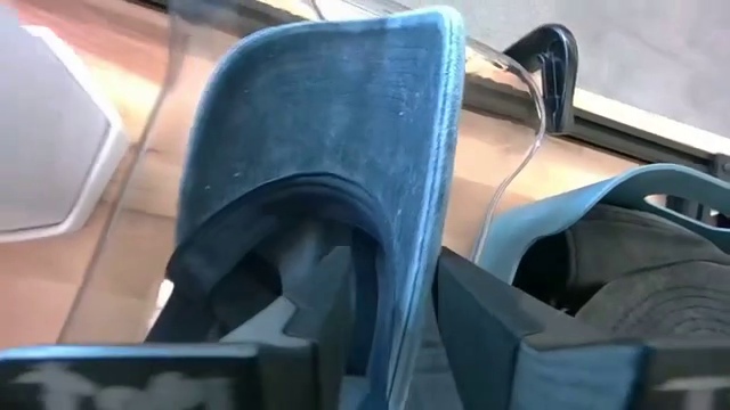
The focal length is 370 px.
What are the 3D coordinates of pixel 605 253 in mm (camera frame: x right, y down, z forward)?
(128, 26, 196)

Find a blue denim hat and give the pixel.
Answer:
(332, 148)

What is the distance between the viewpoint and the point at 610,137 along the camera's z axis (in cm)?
30.1

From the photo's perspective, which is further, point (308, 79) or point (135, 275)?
point (135, 275)

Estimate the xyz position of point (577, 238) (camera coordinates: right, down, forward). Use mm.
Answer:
(113, 18, 196)

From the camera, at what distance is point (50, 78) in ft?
0.495

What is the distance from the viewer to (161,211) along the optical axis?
0.787 ft

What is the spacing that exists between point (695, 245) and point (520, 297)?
19.6cm

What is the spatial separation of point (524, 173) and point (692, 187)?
0.118 meters

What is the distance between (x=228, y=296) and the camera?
0.169 m

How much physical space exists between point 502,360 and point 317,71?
0.117m

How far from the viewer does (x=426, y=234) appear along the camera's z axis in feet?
0.298

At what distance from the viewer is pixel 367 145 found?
12.6cm

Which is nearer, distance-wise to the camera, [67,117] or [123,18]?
[67,117]

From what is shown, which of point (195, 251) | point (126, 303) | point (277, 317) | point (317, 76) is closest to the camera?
point (277, 317)

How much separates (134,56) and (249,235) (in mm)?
166

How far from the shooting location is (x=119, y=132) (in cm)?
21.7

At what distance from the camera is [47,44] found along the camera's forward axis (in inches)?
6.06
